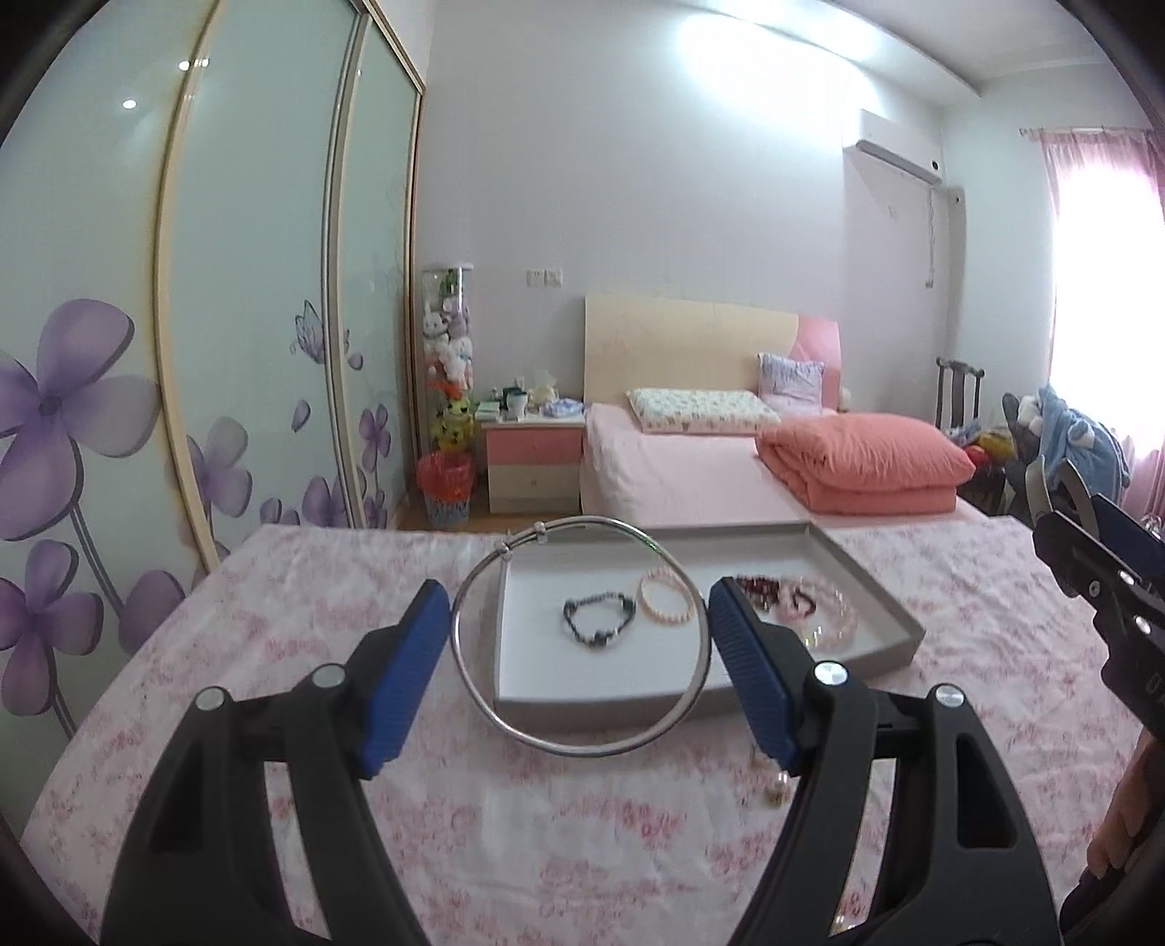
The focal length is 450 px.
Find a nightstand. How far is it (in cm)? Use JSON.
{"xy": [536, 455], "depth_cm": 197.7}
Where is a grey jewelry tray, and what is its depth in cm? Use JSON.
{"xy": [552, 685], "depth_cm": 27.6}
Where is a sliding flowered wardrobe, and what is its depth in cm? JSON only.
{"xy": [264, 228], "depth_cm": 78.8}
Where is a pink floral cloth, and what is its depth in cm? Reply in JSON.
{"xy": [511, 845], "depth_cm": 16.4}
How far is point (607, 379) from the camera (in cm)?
216.3
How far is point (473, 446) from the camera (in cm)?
206.9
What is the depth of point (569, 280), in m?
2.048
